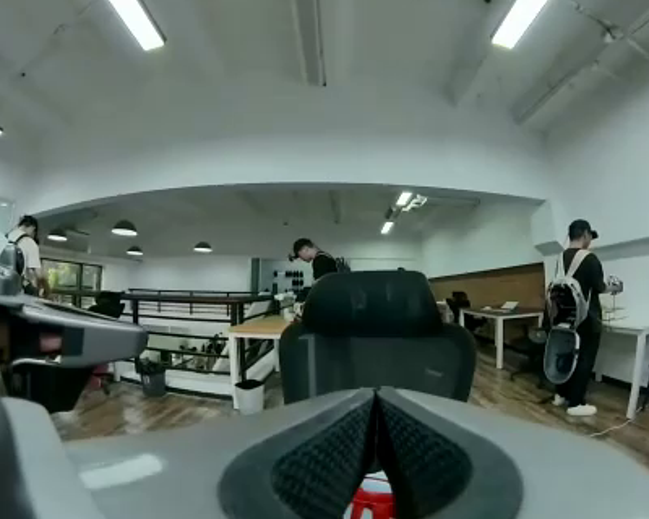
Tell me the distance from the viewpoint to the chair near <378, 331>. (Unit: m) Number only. 0.60
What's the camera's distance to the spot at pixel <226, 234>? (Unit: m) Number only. 4.90
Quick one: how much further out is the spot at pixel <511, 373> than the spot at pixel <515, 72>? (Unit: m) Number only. 0.48
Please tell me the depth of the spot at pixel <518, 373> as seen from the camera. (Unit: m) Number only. 2.15
